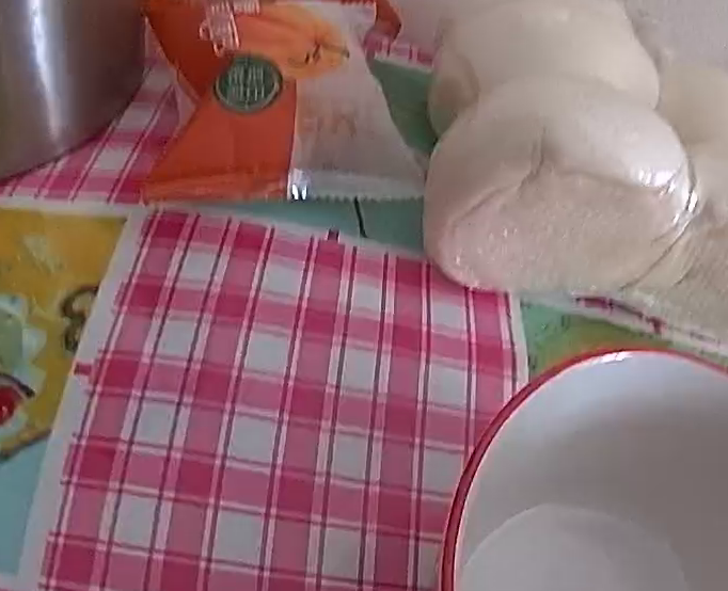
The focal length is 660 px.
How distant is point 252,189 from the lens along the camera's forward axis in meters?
0.202

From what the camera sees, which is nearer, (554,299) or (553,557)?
(553,557)

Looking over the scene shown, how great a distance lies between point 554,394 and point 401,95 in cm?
18.7

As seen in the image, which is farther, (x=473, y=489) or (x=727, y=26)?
(x=727, y=26)

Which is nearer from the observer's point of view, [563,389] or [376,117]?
[563,389]

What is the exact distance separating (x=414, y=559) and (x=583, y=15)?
0.611 feet

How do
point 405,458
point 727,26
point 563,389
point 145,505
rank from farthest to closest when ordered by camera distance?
1. point 727,26
2. point 405,458
3. point 145,505
4. point 563,389

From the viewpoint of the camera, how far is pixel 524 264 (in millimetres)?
199

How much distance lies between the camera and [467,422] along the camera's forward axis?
0.181 m

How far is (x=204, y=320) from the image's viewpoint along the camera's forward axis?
18.4cm

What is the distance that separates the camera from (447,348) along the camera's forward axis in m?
0.195

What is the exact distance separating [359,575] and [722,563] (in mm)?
96

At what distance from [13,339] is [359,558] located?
11.5cm

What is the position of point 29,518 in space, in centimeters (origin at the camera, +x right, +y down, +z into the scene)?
(-8.5, 4.9, 14.0)

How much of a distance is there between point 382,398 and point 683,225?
104 mm

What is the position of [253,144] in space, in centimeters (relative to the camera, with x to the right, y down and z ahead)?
(-3.4, -4.7, 19.4)

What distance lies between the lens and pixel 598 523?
6.23 inches

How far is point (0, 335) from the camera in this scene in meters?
0.169

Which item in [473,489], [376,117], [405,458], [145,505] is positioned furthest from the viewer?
[376,117]

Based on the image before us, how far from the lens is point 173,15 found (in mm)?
216

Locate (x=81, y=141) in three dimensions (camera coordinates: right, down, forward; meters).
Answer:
(-0.102, -0.060, 0.219)

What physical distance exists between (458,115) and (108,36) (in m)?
0.124

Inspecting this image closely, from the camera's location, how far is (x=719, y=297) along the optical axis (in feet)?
0.667
